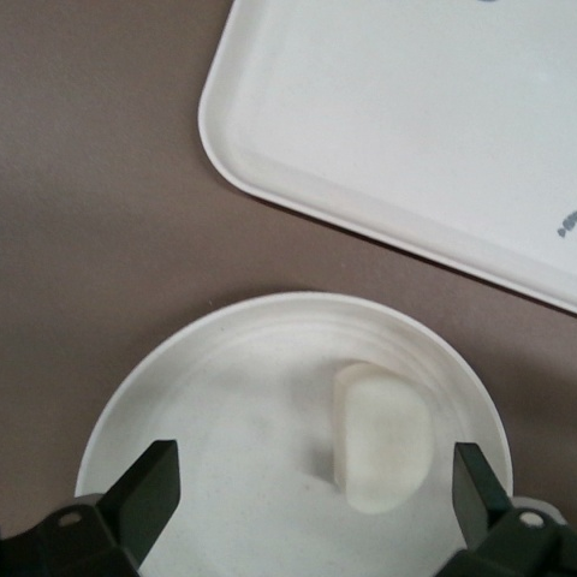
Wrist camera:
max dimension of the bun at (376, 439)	0.068 m.
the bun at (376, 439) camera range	0.218 m.
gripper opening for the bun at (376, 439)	0.048 m.
